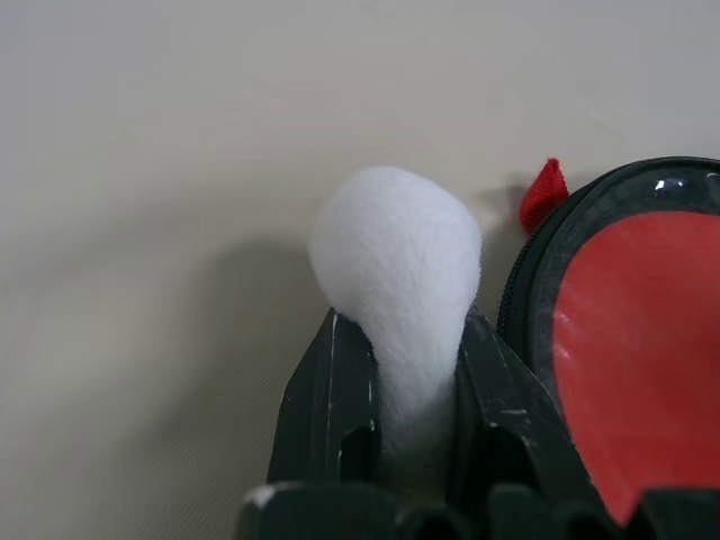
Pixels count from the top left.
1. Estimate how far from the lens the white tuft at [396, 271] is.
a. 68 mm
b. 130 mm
a. 68 mm
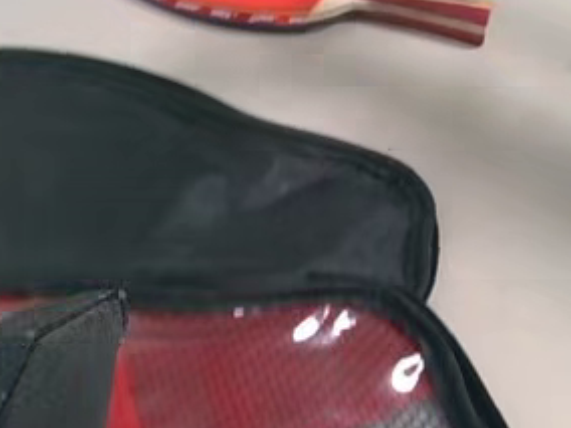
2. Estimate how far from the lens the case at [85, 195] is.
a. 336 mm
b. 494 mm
a. 336 mm
